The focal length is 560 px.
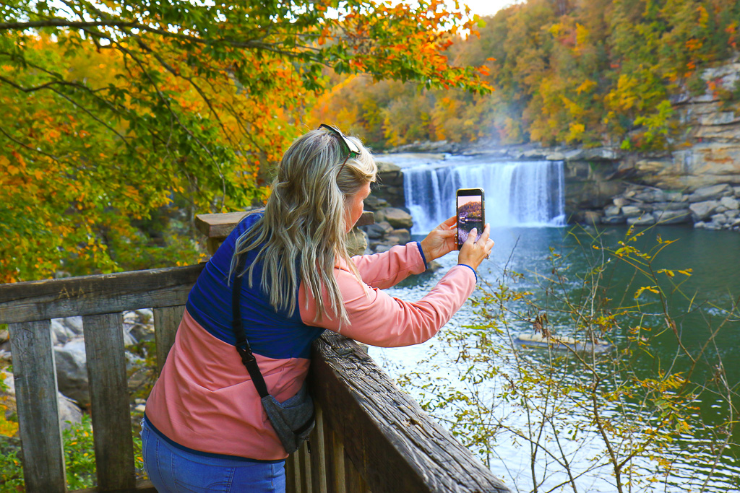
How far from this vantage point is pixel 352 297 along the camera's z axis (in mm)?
1227

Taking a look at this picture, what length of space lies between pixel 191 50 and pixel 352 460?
385cm

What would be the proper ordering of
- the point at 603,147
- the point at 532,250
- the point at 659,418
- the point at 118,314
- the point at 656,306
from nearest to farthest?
1. the point at 118,314
2. the point at 659,418
3. the point at 656,306
4. the point at 532,250
5. the point at 603,147

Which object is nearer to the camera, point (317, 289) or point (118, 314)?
point (317, 289)

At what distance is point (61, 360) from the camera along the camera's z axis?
20.6ft

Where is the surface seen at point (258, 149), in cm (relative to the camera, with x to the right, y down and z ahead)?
(-111, -97, 558)

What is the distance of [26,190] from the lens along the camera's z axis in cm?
455

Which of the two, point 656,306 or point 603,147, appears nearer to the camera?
point 656,306

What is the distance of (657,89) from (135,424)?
91.9ft

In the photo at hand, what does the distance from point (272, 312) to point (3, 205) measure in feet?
12.9

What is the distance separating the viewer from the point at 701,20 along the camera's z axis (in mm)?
25438

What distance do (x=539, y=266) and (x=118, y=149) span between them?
454 inches

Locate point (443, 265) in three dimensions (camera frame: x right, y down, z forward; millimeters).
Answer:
(1921, 492, 14742)

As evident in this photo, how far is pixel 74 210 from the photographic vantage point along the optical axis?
11.7m

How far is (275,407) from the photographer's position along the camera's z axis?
129cm

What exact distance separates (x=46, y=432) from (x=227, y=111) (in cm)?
438

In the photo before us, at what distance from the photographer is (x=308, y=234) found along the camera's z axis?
4.08 ft

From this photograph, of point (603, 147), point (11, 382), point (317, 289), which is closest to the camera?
point (317, 289)

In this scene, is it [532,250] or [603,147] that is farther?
[603,147]

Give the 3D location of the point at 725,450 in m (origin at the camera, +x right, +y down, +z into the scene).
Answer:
(3.75, 2.15, 5.95)

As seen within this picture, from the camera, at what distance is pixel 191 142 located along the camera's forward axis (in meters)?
4.26

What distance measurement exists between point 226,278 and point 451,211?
21.3m

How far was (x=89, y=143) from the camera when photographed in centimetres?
501
